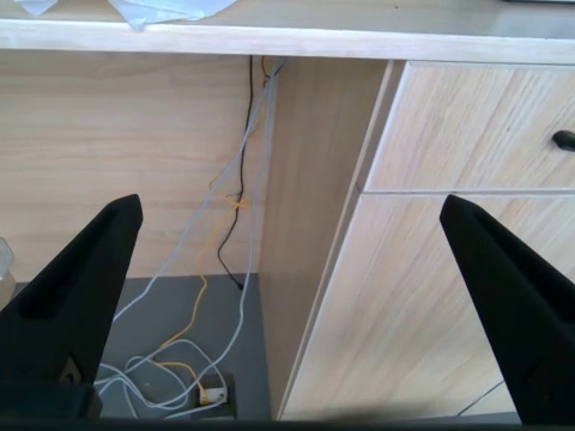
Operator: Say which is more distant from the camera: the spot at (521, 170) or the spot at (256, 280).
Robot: spot at (256, 280)
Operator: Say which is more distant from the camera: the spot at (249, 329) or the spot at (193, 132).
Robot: spot at (249, 329)
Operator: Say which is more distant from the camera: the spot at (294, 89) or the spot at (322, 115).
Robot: spot at (294, 89)
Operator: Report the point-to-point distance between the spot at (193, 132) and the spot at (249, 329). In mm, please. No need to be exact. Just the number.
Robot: 575
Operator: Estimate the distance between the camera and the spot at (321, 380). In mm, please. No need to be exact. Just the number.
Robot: 681
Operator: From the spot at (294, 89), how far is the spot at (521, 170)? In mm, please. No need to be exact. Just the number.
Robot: 334
